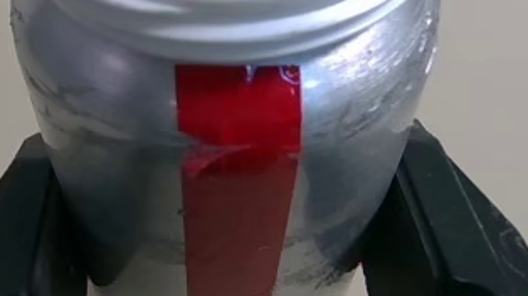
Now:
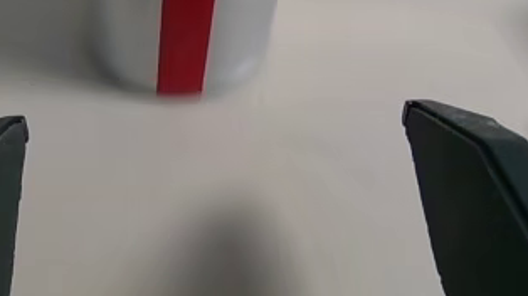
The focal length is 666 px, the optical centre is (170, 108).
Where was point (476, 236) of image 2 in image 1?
on the gripper
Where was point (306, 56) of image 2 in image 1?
out of view
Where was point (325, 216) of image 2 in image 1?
out of view
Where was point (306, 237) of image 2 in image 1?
out of view
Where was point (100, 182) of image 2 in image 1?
out of view
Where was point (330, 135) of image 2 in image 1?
out of view
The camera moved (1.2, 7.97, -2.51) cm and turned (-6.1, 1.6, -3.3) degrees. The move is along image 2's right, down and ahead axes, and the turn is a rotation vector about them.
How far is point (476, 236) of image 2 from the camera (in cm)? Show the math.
In image 1: it moves with the camera, so can't triangulate
Estimated depth ≈ 9.5 cm
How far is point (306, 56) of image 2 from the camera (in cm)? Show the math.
In image 1: out of view, so can't triangulate
Estimated depth ≈ 19.6 cm
